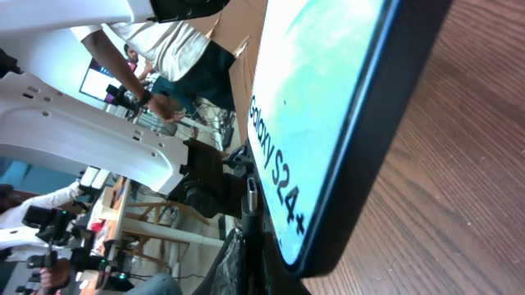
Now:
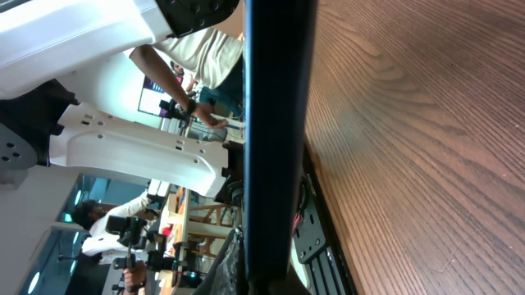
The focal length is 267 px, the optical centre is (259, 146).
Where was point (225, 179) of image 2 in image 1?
[183, 176]
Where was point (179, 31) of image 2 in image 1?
[162, 16]
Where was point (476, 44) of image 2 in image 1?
[425, 81]
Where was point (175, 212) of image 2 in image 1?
[110, 207]
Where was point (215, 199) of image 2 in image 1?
[167, 196]
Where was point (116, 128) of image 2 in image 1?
[66, 107]
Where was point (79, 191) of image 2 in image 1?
out of view
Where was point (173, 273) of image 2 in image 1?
[99, 273]
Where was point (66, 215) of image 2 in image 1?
out of view
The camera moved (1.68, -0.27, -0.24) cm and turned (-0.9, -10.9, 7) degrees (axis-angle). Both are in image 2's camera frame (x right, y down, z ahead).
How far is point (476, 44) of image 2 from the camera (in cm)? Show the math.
Match in image 1: (425, 81)
Lens distortion: small
With the camera's turn undone = (425, 81) rotated by (0.9, 10.9, -7) degrees = (495, 40)
Shift in x = 495 − 476 = 19 px
Pixels from centre = 495 − 259 = 236 px
Depth = (focal length × move right − pixels from centre × move ahead) ÷ shift = (267 × 1.68 − 236 × (-0.24)) ÷ 19 = (448.56 − (-56.64)) ÷ 19 = 505.2 ÷ 19 = 26.6 cm
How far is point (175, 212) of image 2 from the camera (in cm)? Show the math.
Match in image 1: (110, 207)
Lens distortion: small
With the camera's turn undone = (110, 207) rotated by (0.9, 10.9, -7) degrees = (179, 211)
Shift in x = 179 − 175 = 4 px, too small to triangulate
Depth ≈ 188.1 cm
